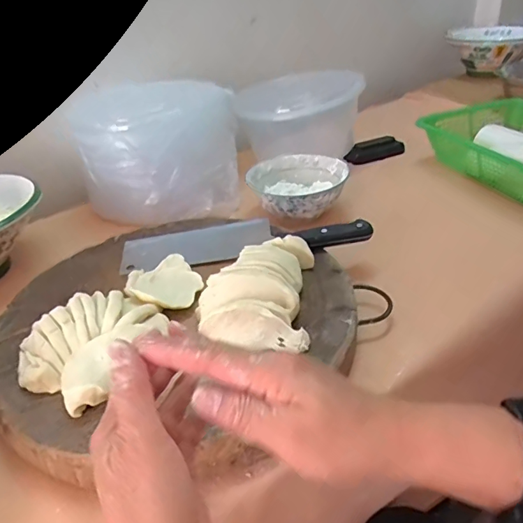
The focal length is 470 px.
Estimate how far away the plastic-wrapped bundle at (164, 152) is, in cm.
71.1
